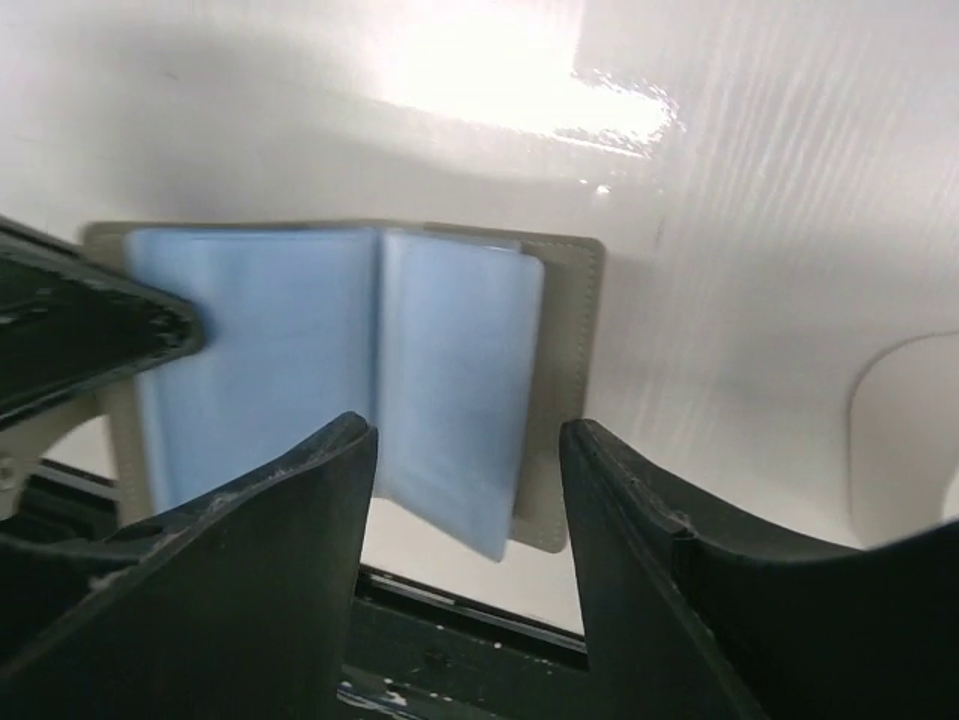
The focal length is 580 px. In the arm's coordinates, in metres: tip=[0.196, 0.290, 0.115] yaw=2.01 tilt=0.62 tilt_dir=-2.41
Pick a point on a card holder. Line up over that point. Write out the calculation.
Card holder: pixel (435, 321)
Spot straight below the gripper: (497, 412)
Error right in the picture ≈ -0.021 m
Error up in the picture ≈ 0.024 m
Picture right, in the arm's axes = (cos(yaw), sin(yaw)) = (cos(2.01), sin(2.01)) = (-0.425, 0.905)
Picture up, in the arm's axes = (-sin(yaw), cos(yaw)) = (-0.905, -0.425)
Move = error right · picture right + error up · picture up = -0.021 · (-0.425, 0.905) + 0.024 · (-0.905, -0.425) = (-0.013, -0.029) m
Goal = tip + move = (0.196, 0.290) + (-0.013, -0.029) = (0.183, 0.261) m
Length of the move = √((-0.013)² + (-0.029)²) = 0.032 m
Lined up already (within 0.02 m)? 0.032 ≥ 0.02, so no
